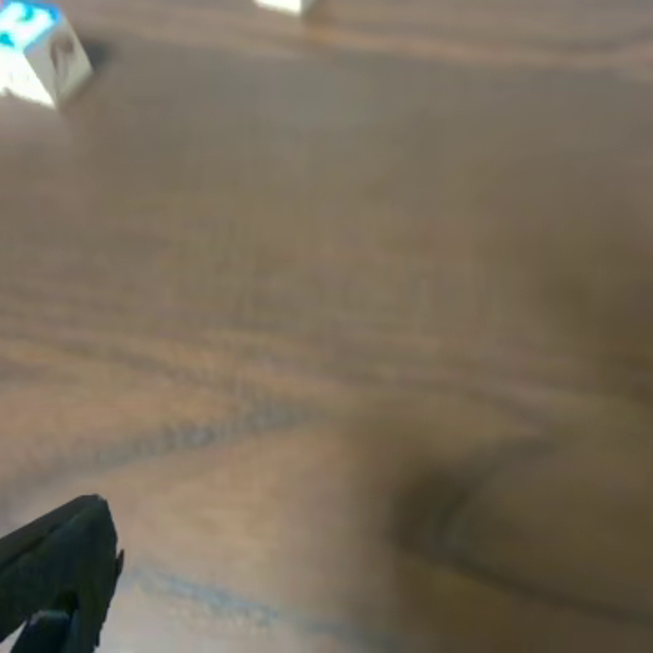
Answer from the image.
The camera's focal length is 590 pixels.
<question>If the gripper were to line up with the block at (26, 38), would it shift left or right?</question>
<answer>left</answer>
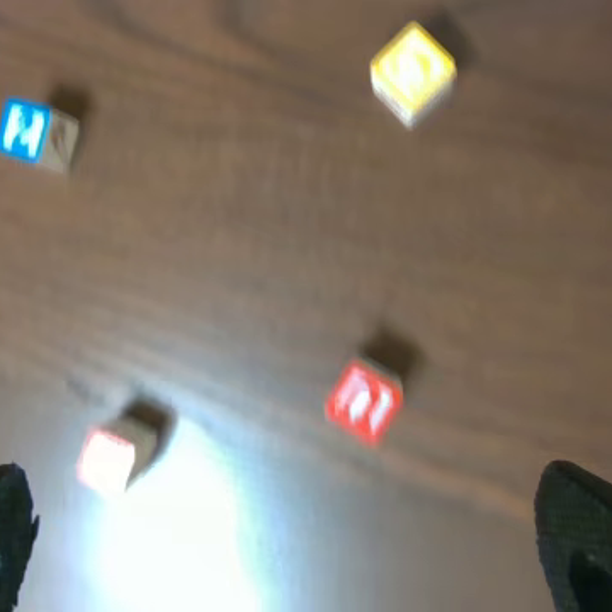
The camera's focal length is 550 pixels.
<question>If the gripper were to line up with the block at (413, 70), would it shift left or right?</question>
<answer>right</answer>
